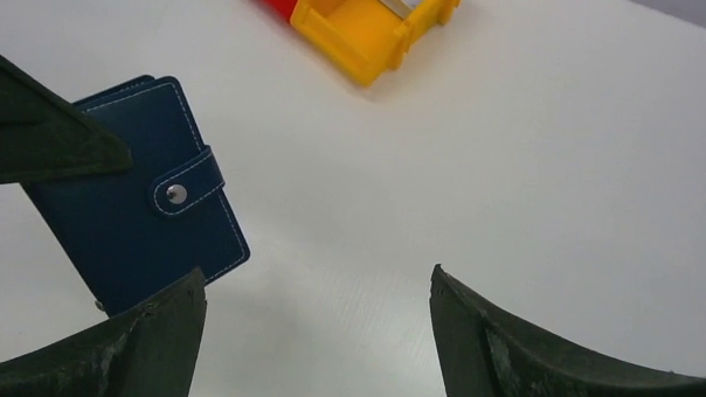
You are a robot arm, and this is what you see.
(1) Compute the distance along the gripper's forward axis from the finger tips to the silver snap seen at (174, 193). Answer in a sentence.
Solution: The axial distance from the jaws to the silver snap seen at (174, 193) is 0.07 metres.
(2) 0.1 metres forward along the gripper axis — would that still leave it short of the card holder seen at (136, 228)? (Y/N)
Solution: N
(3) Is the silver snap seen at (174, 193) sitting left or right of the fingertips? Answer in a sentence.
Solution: Relative to my fingers, the silver snap seen at (174, 193) is on my left.
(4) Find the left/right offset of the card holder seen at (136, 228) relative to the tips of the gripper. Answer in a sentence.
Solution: The left-right offset of the card holder seen at (136, 228) with respect to the end effector is 0.09 metres to the left.
